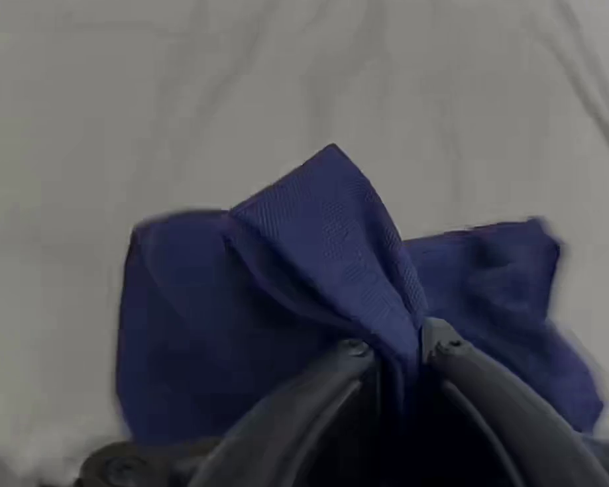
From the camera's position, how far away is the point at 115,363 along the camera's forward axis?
243 mm

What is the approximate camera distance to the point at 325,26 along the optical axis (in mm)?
355

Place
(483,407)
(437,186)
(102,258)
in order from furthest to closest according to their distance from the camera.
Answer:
(437,186)
(102,258)
(483,407)

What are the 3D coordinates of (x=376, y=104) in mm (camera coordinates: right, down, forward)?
(65, -130, 332)

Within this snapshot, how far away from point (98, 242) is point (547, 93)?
50.6 cm

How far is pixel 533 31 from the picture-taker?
1.353 ft

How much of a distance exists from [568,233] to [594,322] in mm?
95

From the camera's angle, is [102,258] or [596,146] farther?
[596,146]

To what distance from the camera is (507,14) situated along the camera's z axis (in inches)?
16.37

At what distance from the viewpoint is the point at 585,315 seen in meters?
0.288

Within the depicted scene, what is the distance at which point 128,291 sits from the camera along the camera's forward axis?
0.818ft

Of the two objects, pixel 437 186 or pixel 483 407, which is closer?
pixel 483 407

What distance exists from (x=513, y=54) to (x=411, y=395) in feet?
1.546

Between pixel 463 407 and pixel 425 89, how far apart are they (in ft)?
1.131

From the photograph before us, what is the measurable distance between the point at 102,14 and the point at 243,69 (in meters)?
0.187

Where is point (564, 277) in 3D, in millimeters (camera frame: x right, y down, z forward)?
(239, 44, 298)

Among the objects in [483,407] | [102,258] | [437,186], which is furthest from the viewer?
[437,186]

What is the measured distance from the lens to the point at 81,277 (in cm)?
25.6

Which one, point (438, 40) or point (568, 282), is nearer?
point (568, 282)

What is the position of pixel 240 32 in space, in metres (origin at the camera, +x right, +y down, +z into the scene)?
(-0.074, -0.206, 0.339)

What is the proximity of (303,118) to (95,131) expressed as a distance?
186 millimetres

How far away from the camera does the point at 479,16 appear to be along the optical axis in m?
0.402

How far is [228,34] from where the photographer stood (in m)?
0.338
